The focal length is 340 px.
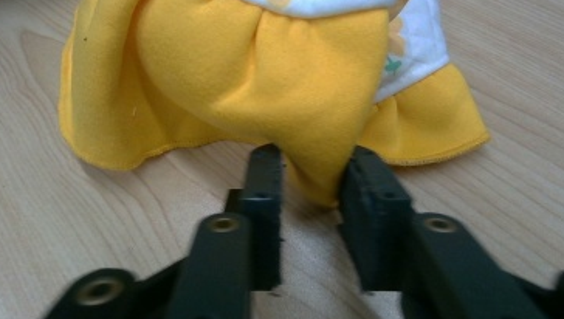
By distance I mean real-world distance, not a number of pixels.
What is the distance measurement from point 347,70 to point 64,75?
0.132 meters

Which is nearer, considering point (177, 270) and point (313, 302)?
point (177, 270)

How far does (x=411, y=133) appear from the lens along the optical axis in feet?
0.389

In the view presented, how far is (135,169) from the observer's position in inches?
5.08

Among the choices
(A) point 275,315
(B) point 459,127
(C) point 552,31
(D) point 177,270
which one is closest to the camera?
(D) point 177,270

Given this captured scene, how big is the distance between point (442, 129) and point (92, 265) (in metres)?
0.133

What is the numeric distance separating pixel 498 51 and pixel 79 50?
0.552 ft

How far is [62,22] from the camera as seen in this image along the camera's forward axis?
17.9cm

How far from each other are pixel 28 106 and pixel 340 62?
145mm

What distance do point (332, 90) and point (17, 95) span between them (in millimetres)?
152

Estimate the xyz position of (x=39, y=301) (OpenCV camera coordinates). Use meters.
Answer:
(-0.078, 0.046, 0.109)

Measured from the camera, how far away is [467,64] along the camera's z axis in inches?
5.89

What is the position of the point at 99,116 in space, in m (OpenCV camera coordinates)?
(-0.054, -0.013, 0.099)

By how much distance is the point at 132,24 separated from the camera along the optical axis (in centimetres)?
9.1

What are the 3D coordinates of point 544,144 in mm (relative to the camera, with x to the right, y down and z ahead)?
(100, -6, 127)

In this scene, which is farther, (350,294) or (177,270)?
(350,294)

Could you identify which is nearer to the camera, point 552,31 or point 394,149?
point 394,149

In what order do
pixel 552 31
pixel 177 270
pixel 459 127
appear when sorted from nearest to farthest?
pixel 177 270
pixel 459 127
pixel 552 31

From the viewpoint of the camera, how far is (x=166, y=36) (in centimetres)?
8.7

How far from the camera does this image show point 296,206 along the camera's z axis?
4.41 inches

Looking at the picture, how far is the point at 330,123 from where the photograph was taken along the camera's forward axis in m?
0.085

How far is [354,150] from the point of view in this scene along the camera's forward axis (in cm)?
9.3

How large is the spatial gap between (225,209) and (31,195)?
0.093 metres
